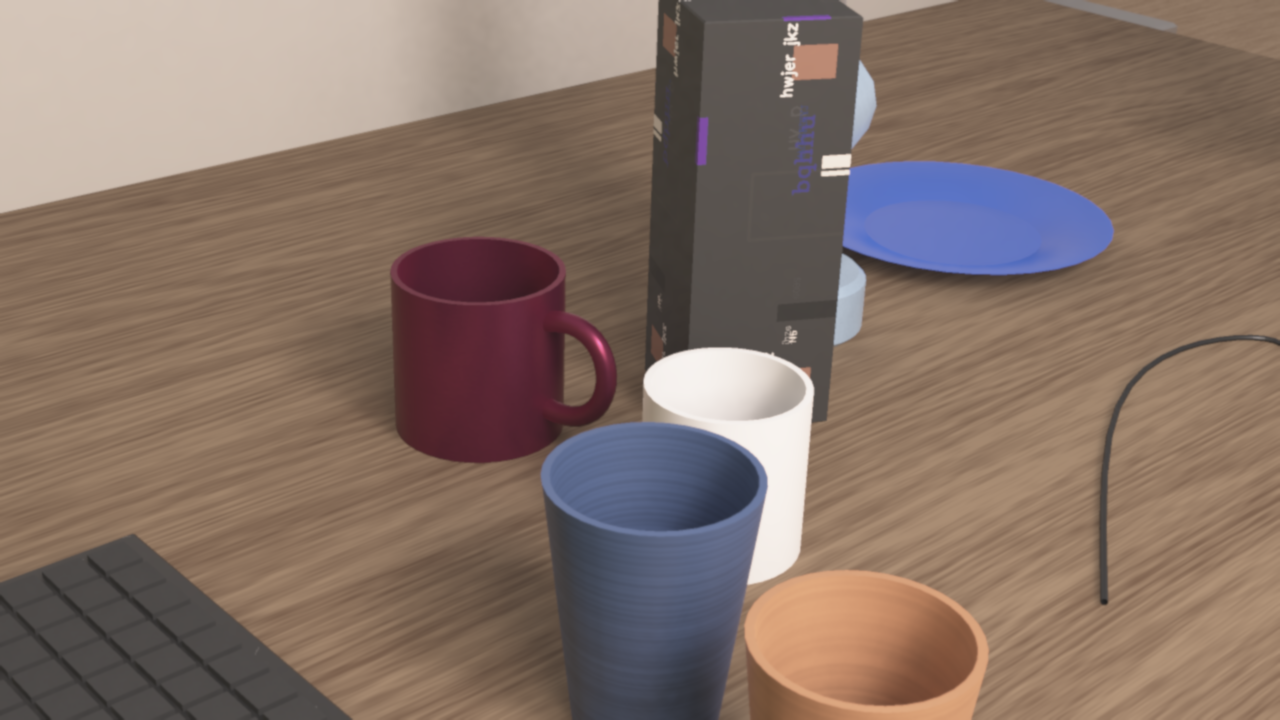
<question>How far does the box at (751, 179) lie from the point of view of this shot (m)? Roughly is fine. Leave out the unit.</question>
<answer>0.77</answer>
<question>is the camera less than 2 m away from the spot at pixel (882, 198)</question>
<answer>Yes.</answer>
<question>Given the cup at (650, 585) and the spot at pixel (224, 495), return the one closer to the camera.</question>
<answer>cup at (650, 585)</answer>
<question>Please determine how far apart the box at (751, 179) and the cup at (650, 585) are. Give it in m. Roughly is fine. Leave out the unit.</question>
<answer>0.27</answer>
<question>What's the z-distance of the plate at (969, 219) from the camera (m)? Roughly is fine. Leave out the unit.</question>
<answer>1.09</answer>
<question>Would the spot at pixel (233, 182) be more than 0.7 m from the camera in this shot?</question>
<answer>Yes.</answer>
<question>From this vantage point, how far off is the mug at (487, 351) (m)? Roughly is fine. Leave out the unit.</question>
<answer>0.77</answer>
